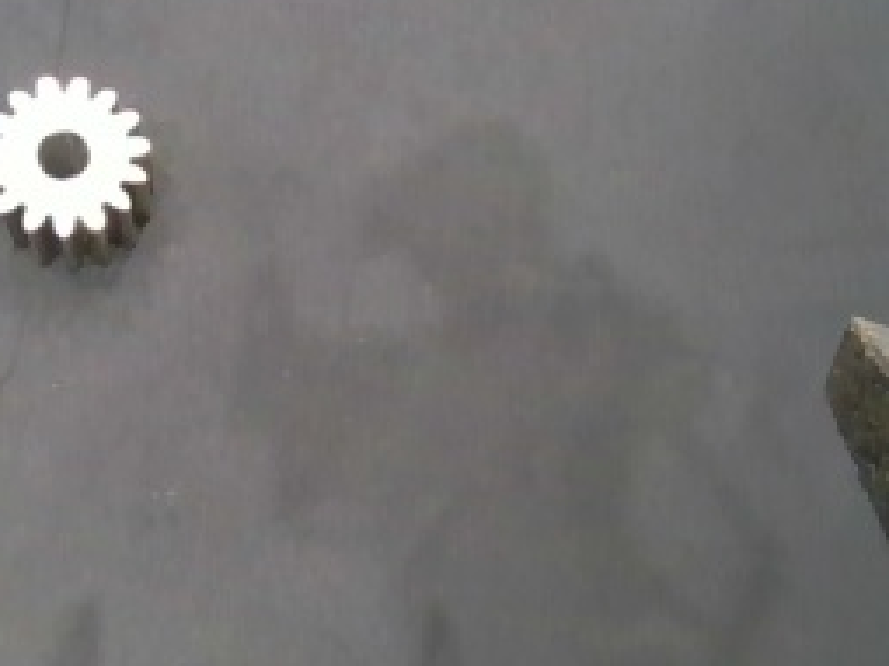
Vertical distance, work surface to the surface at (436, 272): 0.0 cm
